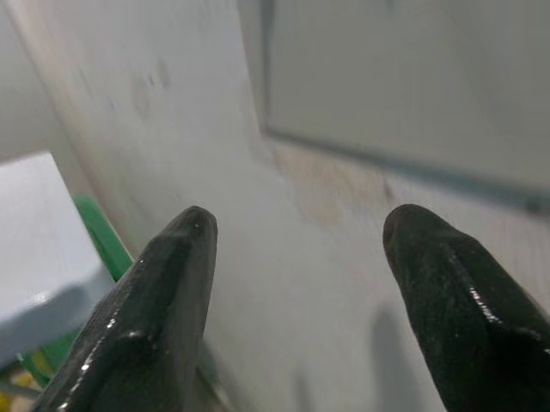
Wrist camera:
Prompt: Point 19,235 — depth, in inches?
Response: 17.6in

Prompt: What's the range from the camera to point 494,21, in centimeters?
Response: 8.7cm

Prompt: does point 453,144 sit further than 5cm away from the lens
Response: Yep

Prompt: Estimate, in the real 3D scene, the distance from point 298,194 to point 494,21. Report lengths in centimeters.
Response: 13.2cm

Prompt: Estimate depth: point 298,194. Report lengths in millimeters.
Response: 206mm

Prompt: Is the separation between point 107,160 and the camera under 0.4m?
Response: Nope

